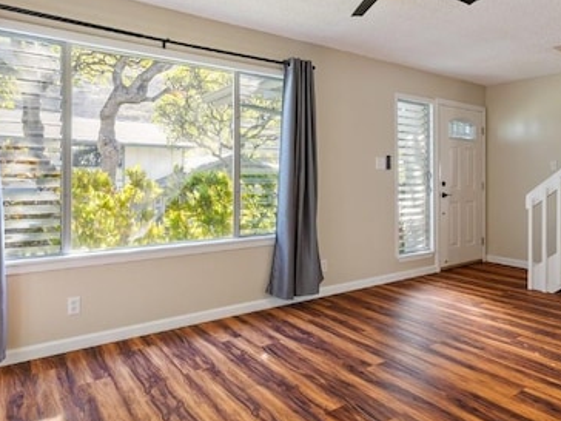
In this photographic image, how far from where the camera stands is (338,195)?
14.0ft

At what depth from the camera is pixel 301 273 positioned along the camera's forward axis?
3941 millimetres

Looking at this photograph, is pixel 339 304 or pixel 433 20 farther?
pixel 339 304

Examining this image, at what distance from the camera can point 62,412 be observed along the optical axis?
2.48 m

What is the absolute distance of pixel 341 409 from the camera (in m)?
2.21

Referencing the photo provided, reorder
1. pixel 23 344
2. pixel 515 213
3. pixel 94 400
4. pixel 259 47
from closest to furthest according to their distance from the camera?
pixel 94 400
pixel 23 344
pixel 259 47
pixel 515 213

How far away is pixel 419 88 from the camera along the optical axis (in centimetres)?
477

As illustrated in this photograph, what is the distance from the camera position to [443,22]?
319cm

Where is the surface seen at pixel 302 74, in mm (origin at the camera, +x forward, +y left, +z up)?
(3809, -230, 1259)

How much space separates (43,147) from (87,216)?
0.54 m

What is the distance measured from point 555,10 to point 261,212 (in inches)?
118

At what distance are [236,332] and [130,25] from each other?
2.46 meters

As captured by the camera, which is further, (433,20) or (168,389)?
(433,20)

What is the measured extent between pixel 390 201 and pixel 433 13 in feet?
7.10

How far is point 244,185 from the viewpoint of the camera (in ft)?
12.8

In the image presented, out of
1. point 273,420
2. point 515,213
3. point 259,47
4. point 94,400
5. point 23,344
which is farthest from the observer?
point 515,213

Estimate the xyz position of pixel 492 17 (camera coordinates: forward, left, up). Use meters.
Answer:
(3.02, -1.72, 1.57)

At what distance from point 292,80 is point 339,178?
1.11 metres

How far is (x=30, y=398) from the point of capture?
8.71 feet

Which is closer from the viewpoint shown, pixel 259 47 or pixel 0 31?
pixel 0 31

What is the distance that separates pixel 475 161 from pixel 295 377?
4132 millimetres

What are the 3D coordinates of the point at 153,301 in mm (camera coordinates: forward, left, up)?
(3547, 929, -687)

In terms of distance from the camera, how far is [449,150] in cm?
505
